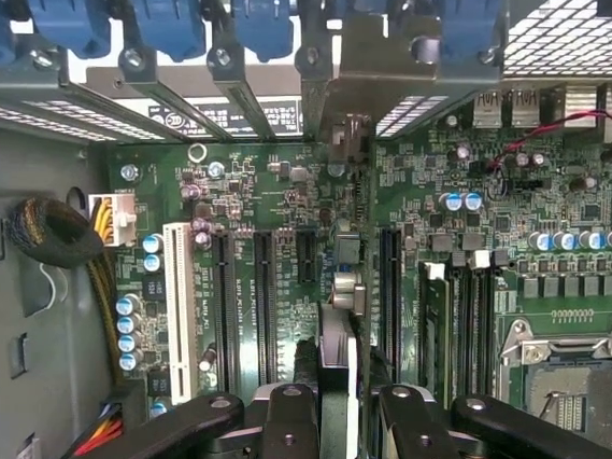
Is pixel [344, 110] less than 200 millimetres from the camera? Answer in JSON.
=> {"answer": true}
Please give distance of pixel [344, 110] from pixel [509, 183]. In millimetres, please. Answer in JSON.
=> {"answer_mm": 116}
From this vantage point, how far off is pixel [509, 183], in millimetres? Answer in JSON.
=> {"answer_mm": 204}
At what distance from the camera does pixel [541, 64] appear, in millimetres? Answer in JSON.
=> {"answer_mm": 151}
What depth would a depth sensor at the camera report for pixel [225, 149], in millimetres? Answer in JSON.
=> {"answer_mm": 206}
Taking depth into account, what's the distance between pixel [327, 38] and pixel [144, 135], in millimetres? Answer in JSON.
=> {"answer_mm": 112}
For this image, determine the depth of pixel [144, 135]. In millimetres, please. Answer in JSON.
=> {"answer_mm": 180}
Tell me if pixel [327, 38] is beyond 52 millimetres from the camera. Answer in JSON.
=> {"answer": true}
